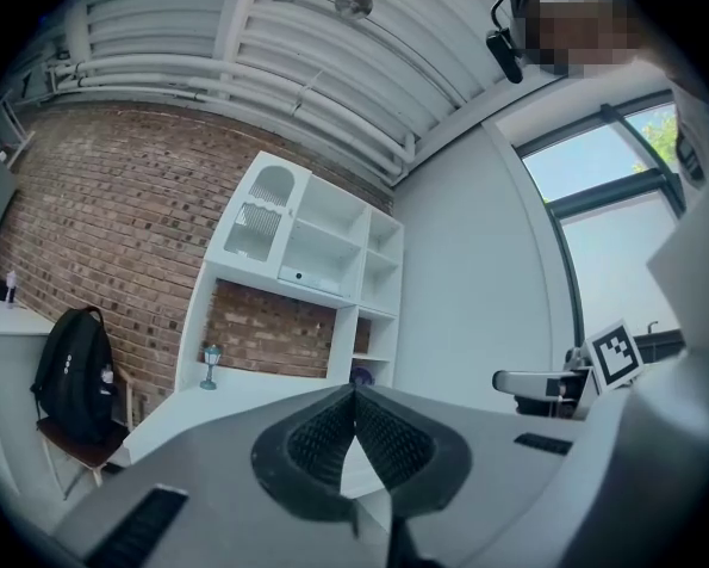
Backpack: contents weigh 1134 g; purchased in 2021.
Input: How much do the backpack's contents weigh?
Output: The backpack's contents weigh 1134 g.
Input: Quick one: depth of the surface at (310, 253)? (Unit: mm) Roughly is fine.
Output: 1102 millimeters
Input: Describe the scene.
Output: A gripper with dark jaws points into a room with a brick wall, a white shelving unit and a white ceiling with exposed pipes. A black backpack rests on a chair on the left, and a window lets in daylight on the right. Part of a person is visible at the top right.
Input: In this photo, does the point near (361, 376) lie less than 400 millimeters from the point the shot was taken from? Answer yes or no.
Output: No
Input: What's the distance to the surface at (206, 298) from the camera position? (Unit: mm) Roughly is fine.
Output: 701 millimeters
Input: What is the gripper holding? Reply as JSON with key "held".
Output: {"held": null}
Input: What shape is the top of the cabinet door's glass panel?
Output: It is a rounded arch.
